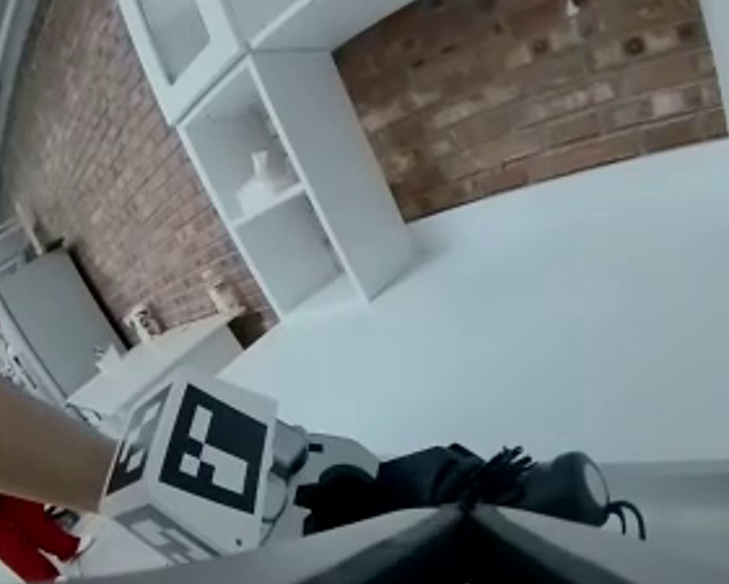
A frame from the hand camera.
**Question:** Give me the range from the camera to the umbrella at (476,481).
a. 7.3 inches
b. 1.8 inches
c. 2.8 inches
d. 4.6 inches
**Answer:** a

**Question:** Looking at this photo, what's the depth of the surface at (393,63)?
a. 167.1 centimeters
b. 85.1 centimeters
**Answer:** b

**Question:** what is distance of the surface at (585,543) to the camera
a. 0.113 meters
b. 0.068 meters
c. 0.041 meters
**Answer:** b

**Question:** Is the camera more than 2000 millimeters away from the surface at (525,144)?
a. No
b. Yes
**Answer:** a

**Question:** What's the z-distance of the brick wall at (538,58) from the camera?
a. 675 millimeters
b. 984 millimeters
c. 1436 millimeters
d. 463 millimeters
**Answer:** a

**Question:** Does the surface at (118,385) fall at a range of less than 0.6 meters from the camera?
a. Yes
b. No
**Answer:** b

